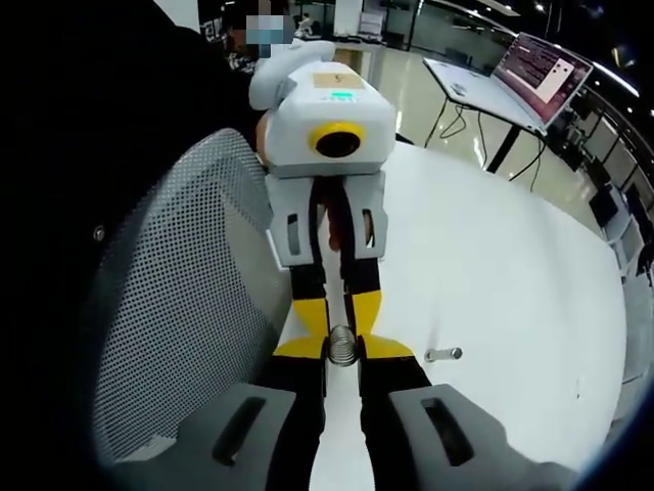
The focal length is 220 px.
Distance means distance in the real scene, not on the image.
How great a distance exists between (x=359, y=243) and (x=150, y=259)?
15.7cm

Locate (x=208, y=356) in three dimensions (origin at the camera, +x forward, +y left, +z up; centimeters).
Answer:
(16.3, 12.1, -11.2)

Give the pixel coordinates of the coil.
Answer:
(344,349)

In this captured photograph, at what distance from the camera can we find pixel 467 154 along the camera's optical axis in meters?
1.49

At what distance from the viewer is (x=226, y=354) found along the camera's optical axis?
18.1cm

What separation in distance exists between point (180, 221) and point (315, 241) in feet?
0.36

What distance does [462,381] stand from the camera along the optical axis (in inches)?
7.23

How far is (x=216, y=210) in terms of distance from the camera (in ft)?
0.54

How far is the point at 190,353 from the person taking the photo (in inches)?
5.77

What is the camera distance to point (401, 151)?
1.272ft

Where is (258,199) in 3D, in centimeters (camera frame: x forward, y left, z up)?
(20.1, 7.5, 4.1)

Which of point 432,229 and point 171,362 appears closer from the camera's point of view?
point 171,362

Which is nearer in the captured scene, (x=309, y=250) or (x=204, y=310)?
(x=309, y=250)

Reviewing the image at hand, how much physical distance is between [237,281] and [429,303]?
0.717 feet

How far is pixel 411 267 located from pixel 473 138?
6.931ft

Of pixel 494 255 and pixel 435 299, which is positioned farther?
pixel 494 255

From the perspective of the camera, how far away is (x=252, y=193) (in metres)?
0.19

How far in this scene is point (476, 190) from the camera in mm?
346
